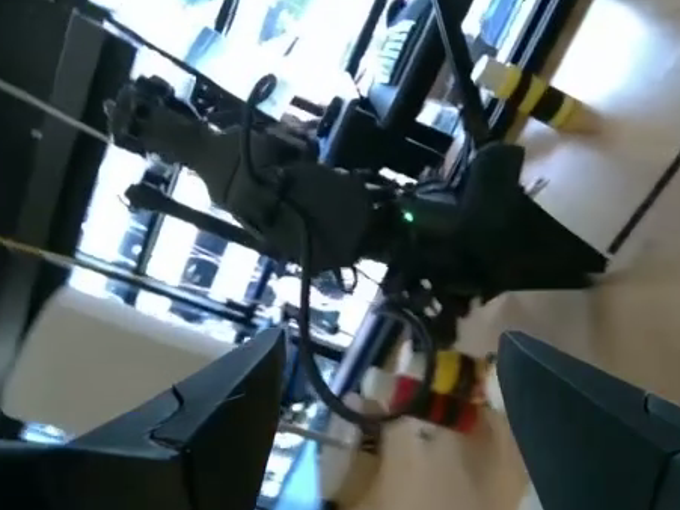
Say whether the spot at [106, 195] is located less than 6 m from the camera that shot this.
Yes.
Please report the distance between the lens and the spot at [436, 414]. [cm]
Approx. 42.3 cm.
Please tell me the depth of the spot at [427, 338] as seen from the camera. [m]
Approx. 0.322 m.
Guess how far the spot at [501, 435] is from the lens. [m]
Approx. 0.384 m.
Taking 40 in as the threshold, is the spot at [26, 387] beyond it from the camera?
No.
